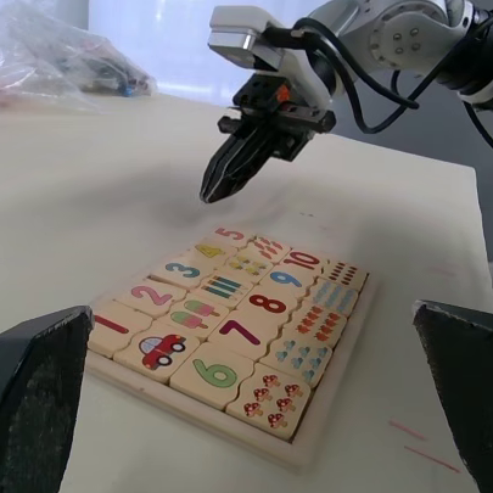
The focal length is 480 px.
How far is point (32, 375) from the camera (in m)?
0.071
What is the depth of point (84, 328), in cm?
9.4
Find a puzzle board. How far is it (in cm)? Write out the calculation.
Position in the image: (235, 334)
Edges: (120, 289), (343, 372)
Size in pixels = √((343 - 120)² + (372 - 289)²) = 238 px
Real size ≈ 12.3 cm
Depth = focal length · real size / size in pixels = 480 · 12.3 / 238 = 24.8 cm
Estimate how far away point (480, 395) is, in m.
0.078
